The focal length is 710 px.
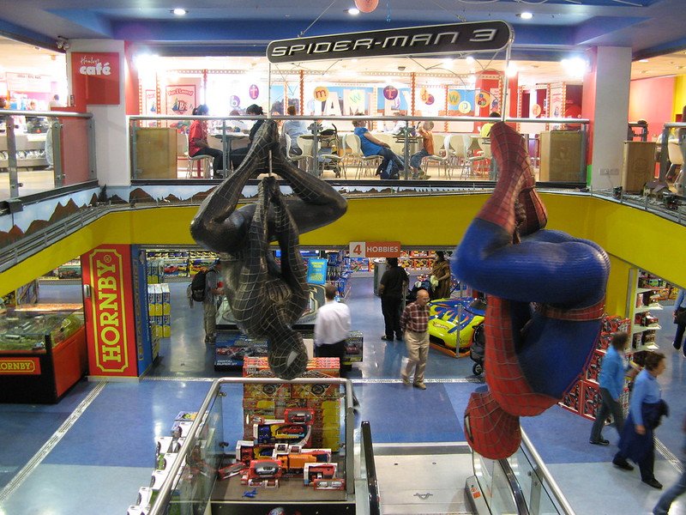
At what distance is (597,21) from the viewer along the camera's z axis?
36.2 feet

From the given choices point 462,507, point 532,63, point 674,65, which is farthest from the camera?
point 674,65

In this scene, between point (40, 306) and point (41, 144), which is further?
point (40, 306)

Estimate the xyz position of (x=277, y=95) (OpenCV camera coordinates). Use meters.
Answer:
(-1.62, -3.98, 17.58)

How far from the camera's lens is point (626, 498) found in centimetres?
740

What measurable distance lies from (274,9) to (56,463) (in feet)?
23.4

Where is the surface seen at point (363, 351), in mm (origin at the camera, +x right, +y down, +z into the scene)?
(341, 1589, 12070)

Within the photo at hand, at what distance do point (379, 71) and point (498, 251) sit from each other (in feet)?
50.5

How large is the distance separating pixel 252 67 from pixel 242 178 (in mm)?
13994

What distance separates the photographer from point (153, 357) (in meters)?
11.9

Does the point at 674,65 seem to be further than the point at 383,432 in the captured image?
Yes

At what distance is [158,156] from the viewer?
1015cm

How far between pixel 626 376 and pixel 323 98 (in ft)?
31.4

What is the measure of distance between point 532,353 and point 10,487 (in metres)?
6.95

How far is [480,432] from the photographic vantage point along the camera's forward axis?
3021 mm

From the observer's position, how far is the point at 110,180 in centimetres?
1076

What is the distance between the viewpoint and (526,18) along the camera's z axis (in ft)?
37.0

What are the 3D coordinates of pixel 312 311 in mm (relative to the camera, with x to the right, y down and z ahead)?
(-514, 905, 12047)

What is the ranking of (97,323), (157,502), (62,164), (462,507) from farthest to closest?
(97,323) → (62,164) → (462,507) → (157,502)

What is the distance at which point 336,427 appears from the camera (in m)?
7.50

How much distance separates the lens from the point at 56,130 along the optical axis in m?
8.66

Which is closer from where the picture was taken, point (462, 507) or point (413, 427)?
point (462, 507)

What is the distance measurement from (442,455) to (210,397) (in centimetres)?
293
